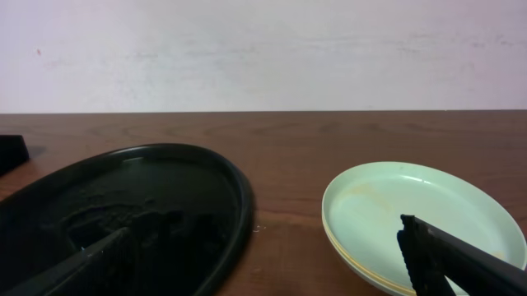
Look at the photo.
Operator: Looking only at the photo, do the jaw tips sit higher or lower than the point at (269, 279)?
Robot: The jaw tips are higher in the photo.
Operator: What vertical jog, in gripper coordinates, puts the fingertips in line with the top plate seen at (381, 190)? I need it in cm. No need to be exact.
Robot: It's 13 cm down.
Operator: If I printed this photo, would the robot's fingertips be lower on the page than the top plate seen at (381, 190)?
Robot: Yes.
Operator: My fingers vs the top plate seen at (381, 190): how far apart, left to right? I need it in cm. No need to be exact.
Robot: I'd say 16 cm right.
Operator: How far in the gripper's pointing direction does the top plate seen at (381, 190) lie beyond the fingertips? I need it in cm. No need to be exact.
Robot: Still 23 cm.
